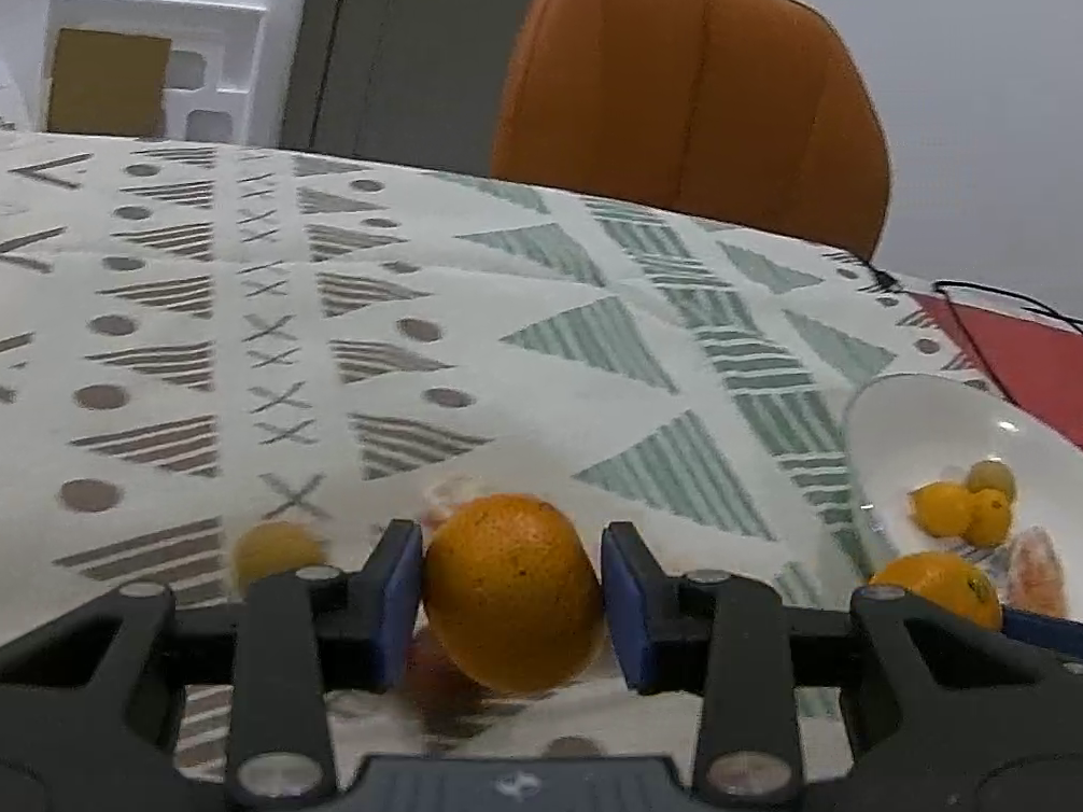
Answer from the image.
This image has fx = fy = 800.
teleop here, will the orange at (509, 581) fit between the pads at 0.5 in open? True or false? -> false
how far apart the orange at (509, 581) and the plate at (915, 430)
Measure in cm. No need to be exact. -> The actual distance between the orange at (509, 581) and the plate at (915, 430) is close to 28 cm.
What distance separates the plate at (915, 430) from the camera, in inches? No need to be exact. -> The plate at (915, 430) appears at a camera distance of 13 in.
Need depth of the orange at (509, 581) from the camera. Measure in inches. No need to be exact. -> Measured from the camera, the orange at (509, 581) is 5 in away.
